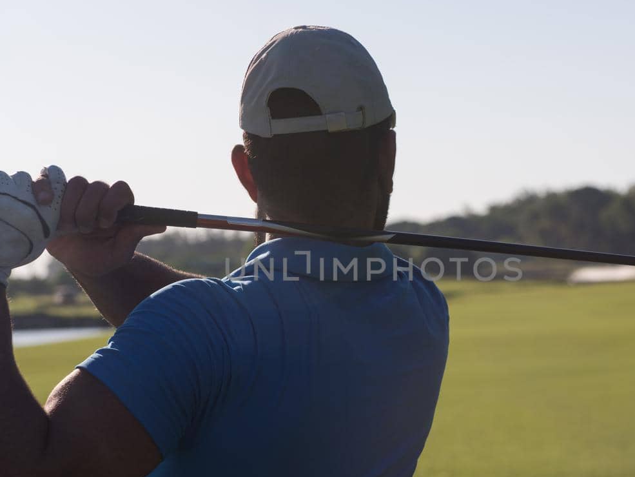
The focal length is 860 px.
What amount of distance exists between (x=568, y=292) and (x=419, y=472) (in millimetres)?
21500

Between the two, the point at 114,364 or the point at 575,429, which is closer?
the point at 114,364

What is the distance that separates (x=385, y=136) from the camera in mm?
1387

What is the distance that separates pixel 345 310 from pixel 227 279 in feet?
0.58

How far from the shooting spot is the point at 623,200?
66.1 m

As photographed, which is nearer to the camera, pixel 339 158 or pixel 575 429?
pixel 339 158

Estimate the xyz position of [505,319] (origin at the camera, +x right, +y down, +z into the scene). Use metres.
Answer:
(3.78, 1.61, 16.97)

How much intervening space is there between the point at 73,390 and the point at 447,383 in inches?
313

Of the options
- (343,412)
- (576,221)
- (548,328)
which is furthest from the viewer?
(576,221)

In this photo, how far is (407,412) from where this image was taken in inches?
54.9

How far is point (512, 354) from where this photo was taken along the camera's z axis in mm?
11207

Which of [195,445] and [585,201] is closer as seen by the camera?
[195,445]

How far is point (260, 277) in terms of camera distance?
48.0 inches

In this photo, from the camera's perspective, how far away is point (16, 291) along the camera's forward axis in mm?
1647

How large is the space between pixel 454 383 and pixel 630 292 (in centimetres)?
1515

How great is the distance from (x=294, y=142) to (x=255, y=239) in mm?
318

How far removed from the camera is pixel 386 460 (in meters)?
1.36

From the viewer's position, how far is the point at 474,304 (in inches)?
877

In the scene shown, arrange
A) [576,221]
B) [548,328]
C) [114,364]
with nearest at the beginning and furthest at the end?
[114,364] → [548,328] → [576,221]

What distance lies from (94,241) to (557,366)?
8833 millimetres

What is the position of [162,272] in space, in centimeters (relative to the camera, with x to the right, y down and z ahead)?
(-33, 7, 184)

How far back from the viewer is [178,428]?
1.07 m

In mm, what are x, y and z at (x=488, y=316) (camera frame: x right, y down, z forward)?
(3630, 1650, 17935)
